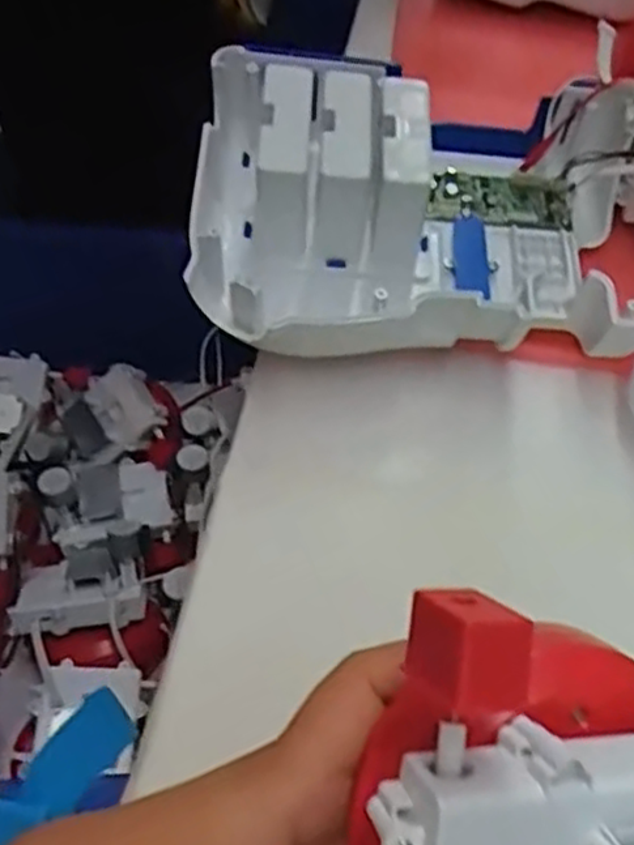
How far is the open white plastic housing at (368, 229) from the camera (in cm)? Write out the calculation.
Endpoints: (185, 271), (580, 271)
Physical span ≈ 16.5 cm
Apparent span = 580 - 185 = 395 px
Focal length ≈ 840 px
Distance from the camera = focal length × physical span / apparent span = 840 × 16.5 / 395 = 35.1 cm
